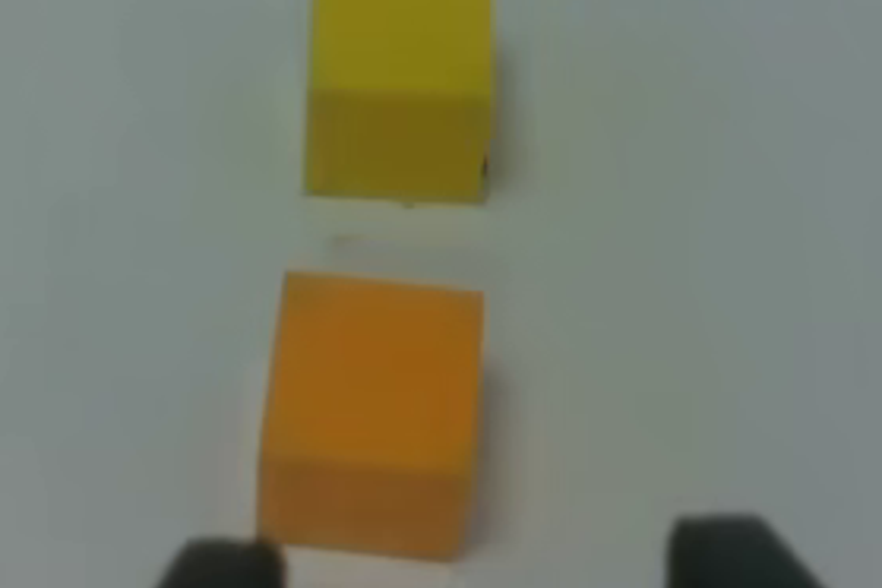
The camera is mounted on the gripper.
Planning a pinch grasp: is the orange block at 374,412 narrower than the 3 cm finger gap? No
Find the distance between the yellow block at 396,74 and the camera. 41.5 cm
